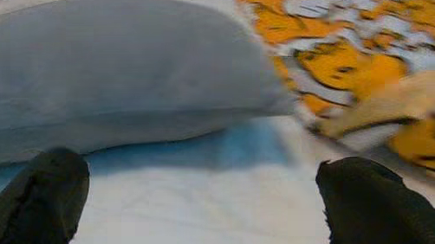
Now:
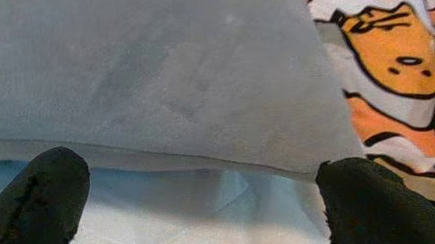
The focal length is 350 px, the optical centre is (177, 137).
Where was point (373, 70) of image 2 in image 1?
[320, 78]
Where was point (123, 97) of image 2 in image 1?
[164, 82]
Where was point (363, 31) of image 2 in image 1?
[313, 58]
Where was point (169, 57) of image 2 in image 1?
[182, 62]
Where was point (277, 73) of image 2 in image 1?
[235, 63]
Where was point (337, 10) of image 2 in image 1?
[295, 49]
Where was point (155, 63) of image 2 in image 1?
[176, 66]
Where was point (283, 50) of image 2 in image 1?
[237, 54]
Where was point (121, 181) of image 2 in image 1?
[165, 154]
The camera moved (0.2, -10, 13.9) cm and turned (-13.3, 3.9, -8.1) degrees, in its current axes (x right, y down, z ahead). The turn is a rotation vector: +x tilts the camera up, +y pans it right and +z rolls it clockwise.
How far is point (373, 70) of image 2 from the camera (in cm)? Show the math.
Same point in image 1: (320, 78)
Lens distortion: small
With the camera's turn undone = (320, 78) rotated by (13.3, -3.9, 8.1) degrees = (314, 13)
Disparity in x = 314 - 373 = -59 px
Pixels from centre = 314 - 177 = 137 px
Depth = (focal length * move right - pixels from centre * move ahead) / disparity = (350 * 0.2 - 137 * 13.9) / (-59) = (70 - 1904.3) / (-59) = -1834.3 / (-59) = 31.1 cm
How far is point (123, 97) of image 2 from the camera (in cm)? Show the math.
Same point in image 1: (164, 82)
Lens distortion: small
With the camera's turn undone = (164, 82) rotated by (13.3, -3.9, 8.1) degrees = (153, -9)
Disparity in y = -9 - 97 = -106 px
Pixels from centre = -9 - 137 = -146 px
Depth = (focal length * move down - pixels from centre * move ahead) / disparity = (350 * (-10) - (-146) * 13.9) / (-106) = (-3500 - (-2029.4)) / (-106) = -1470.6 / (-106) = 13.9 cm
